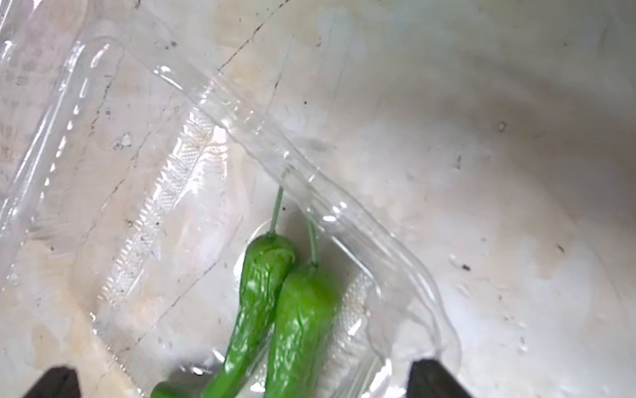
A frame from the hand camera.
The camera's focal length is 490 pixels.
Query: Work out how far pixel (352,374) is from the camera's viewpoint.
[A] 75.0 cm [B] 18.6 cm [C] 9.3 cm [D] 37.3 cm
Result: B
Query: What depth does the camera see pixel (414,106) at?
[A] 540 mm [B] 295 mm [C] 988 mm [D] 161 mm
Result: D
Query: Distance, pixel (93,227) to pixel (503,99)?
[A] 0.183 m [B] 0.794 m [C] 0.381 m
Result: A
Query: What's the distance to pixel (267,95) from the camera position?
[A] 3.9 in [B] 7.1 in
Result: B
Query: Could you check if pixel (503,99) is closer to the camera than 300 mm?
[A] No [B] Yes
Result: B
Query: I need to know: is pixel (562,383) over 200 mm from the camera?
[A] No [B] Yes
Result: A
